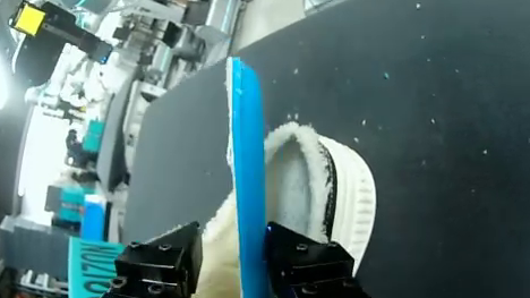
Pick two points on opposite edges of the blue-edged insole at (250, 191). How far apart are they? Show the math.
Physical size: about 1.3 cm
Opposite edges: (235, 193), (265, 191)
Size in the image = sqrt((265 - 235)^2 + (193 - 191)^2) = 30 px
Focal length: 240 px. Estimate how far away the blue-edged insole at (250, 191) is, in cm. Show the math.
Distance from the camera = focal length * physical size / size in the image = 240 * 1.3 / 30 = 10.4 cm
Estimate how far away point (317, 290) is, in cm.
6.6
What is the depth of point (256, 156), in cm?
10.3
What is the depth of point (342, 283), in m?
0.066
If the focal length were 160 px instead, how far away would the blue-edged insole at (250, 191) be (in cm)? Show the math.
Distance from the camera = focal length * physical size / size in the image = 160 * 1.3 / 30 = 6.9 cm
